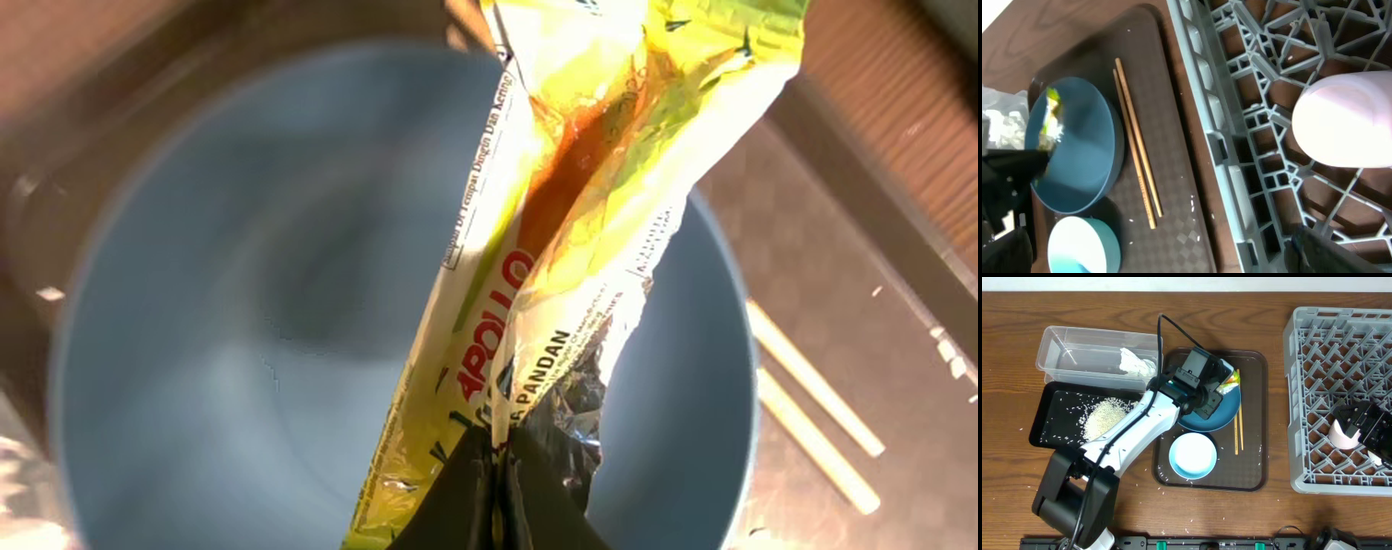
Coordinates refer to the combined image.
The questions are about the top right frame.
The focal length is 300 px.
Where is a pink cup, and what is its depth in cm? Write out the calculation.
Pixel: (1368, 115)
Endpoints: (1364, 72), (1370, 168)
Apparent size = sqrt((1370 - 1364)**2 + (168 - 72)**2) = 96 px
Physical size ~ 5.8 cm
Distance = focal length * physical size / apparent size = 300 * 5.8 / 96 = 18.1 cm
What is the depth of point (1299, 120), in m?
0.20
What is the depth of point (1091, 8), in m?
0.49
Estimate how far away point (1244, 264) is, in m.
0.24
